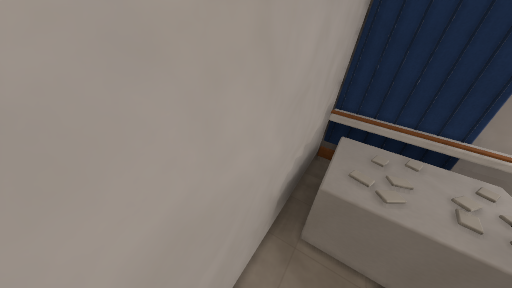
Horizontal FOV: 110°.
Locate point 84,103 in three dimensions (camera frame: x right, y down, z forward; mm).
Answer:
(-157, -37, 167)

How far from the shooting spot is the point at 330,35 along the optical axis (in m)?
0.841

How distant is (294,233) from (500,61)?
189.0cm

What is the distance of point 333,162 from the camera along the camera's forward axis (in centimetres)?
126.6

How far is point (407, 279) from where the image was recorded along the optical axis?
93.9cm

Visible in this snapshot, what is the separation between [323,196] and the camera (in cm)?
101.8

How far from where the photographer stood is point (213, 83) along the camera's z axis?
0.300 metres

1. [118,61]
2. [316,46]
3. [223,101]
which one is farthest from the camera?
[316,46]

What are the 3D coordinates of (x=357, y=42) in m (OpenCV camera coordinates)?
(0.987, -0.987, 1.765)

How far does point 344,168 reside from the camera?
121.7 cm

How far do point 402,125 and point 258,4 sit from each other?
1.933 meters

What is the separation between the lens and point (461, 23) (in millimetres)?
1308

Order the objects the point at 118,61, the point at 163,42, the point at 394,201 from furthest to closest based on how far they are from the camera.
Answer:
the point at 394,201 → the point at 163,42 → the point at 118,61

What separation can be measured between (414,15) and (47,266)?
2204 millimetres

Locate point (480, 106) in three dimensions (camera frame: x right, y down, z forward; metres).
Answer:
(1.737, -0.290, 1.404)

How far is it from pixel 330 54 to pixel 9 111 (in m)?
1.131

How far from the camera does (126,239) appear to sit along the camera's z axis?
0.853 ft

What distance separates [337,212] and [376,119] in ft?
4.044

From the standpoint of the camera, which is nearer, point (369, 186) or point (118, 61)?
point (118, 61)

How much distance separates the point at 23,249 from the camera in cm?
16.6

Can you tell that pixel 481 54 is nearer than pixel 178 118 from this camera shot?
No

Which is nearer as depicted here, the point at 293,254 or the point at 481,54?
the point at 293,254

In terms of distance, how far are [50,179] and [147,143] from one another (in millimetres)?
90
